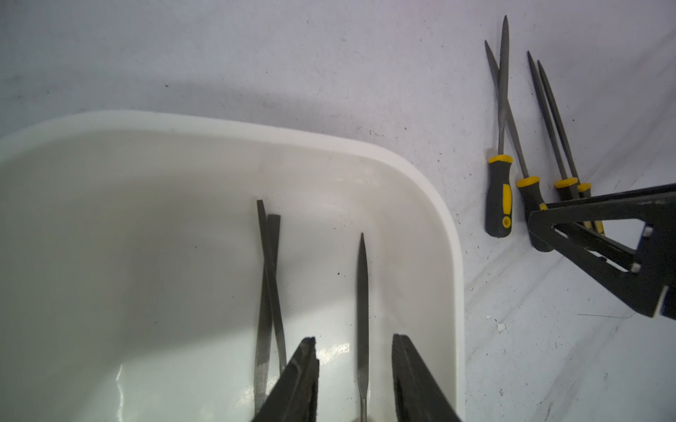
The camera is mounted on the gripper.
Out of point x=557, y=190 and point x=358, y=60, the one further from the camera is point x=557, y=190.
Point x=274, y=332 has a depth from the camera of 137 millimetres.
Measured point to point, point x=358, y=60 and point x=274, y=332 are 175 millimetres apart.
The distance from the camera to point x=363, y=205 comes out to 159 millimetres.
Point x=220, y=364 lies at roughly 128 millimetres from the camera.
The depth at point x=145, y=306 is 119 millimetres.
Point x=369, y=282 appears at a camera distance of 160 millimetres.
